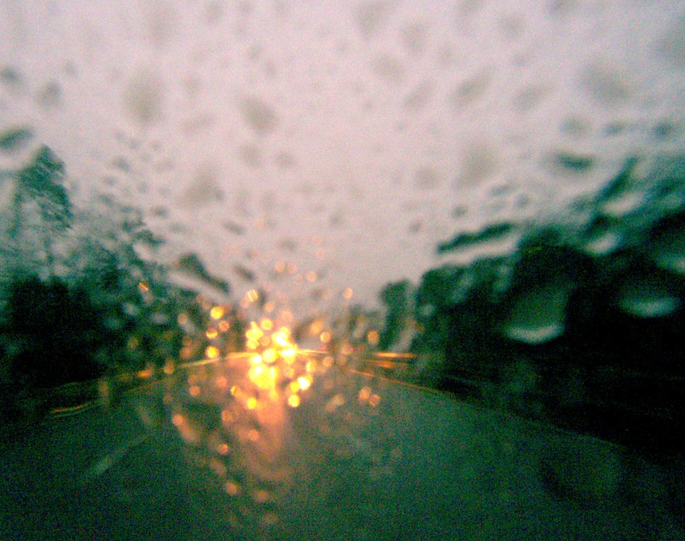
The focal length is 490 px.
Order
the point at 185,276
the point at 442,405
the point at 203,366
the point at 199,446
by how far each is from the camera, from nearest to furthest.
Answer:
1. the point at 199,446
2. the point at 442,405
3. the point at 203,366
4. the point at 185,276

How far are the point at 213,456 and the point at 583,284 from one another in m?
40.7

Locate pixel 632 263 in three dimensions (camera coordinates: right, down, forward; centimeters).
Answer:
(1976, -12, 3846)

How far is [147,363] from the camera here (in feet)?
153

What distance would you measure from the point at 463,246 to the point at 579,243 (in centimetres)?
2109

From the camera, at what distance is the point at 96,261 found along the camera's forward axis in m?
35.3

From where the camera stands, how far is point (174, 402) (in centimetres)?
1474

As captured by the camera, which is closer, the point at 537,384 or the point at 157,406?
the point at 537,384

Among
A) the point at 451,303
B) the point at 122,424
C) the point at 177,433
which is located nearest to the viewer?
the point at 177,433

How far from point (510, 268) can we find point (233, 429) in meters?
50.2

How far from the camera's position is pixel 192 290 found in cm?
7554

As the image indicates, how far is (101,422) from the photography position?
11.0 metres

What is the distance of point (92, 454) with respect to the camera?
7.23m

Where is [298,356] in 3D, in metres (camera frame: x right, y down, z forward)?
(-6.89, 13.02, 73.26)

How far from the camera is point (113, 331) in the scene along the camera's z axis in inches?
1477

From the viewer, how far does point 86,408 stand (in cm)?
1426

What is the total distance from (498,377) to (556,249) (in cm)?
4112

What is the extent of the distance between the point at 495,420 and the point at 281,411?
5.02 metres

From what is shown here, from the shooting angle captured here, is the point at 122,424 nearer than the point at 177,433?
No

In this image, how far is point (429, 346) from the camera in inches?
2889

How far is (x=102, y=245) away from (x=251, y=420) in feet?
99.2

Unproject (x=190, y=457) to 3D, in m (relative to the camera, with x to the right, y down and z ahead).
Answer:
(-2.34, 2.85, 6.90)

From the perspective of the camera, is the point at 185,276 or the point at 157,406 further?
the point at 185,276
